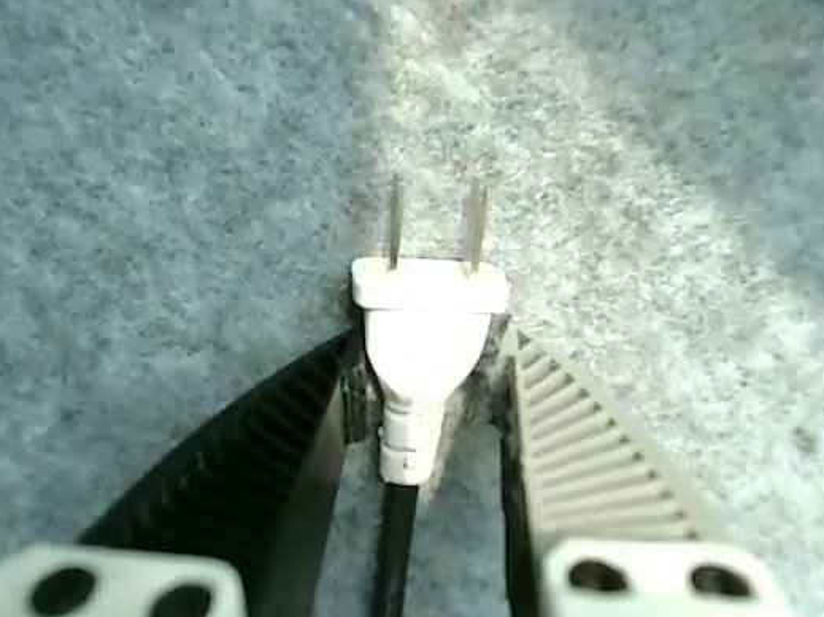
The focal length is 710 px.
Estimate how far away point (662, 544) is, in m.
0.078
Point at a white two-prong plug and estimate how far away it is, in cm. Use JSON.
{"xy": [429, 308], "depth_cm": 11.3}
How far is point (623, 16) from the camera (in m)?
0.112
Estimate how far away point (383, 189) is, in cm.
11.5
